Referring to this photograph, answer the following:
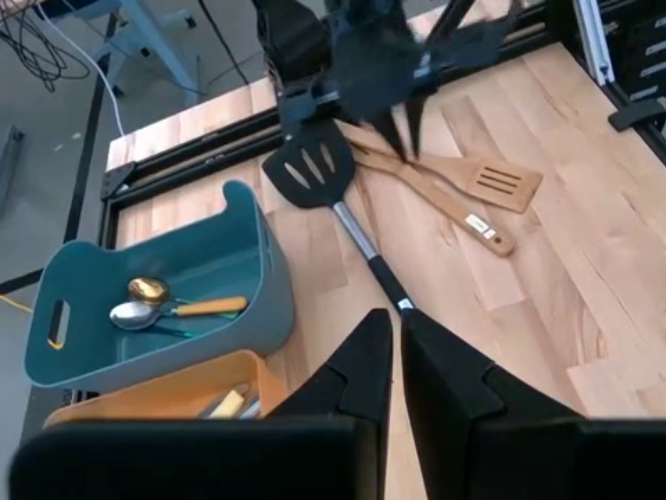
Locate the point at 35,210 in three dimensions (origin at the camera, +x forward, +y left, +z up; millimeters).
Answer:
(2406, 1547, 205)

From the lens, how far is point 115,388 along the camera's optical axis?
0.482 meters

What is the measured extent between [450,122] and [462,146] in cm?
4.9

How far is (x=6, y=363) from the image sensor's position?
1.898m

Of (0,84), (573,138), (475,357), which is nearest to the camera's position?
(475,357)

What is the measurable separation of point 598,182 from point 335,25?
0.354 m

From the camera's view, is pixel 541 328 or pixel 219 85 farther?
pixel 219 85

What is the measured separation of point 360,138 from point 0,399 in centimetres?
192.9

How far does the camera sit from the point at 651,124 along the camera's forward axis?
1.682ft

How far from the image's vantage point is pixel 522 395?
63mm

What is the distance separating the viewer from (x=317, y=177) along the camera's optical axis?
620 millimetres

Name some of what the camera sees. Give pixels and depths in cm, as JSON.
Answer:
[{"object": "silver spoon", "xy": [136, 315], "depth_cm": 58.2}, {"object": "gold spoon", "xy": [147, 290], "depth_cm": 59.7}, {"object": "copper-handled spoon", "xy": [208, 306], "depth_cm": 56.9}]

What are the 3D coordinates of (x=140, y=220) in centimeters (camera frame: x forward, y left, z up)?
(71.6, 29.9, 4.6)

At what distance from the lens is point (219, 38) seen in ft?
8.576

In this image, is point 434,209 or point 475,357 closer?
point 475,357

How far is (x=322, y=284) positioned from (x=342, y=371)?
0.476 m

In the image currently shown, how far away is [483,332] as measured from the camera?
45.4 cm

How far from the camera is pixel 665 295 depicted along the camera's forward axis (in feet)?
1.361
